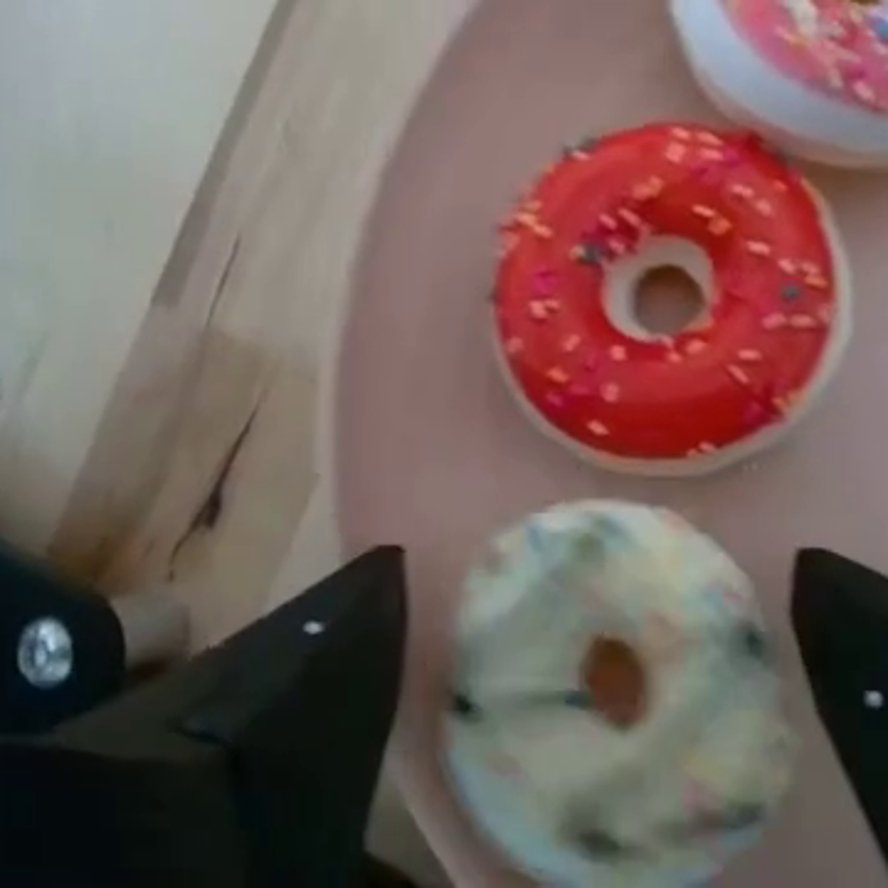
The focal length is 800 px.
Input: Tell me, which is farther from the gripper's fingertips: the pink-iced donut at (876, 60) or the white sprinkled donut at (612, 691)?
Output: pink-iced donut
Input: For moving the white sprinkled donut at (612, 691) to the red donut at (672, 292), state the direction in the image: up or down.
Output: up
Input: Toward which side of the frame must the red donut at (672, 292) be moved to get to the pink-iced donut at (876, 60)? Say left or right.
Output: right
